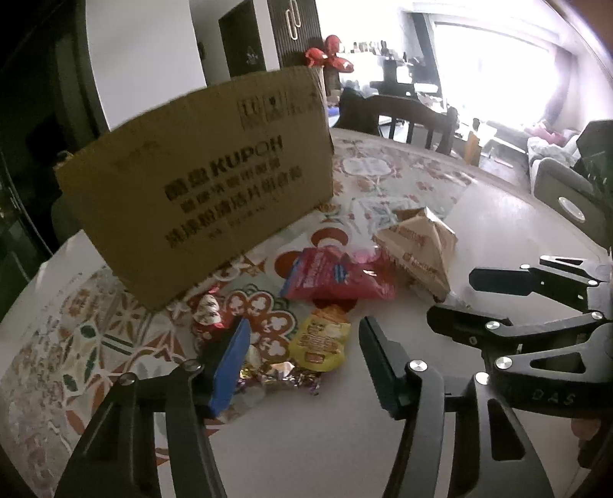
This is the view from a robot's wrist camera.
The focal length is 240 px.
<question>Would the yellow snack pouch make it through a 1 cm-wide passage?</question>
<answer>No</answer>
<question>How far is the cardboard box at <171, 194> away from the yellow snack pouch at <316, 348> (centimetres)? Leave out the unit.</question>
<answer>13.9</answer>
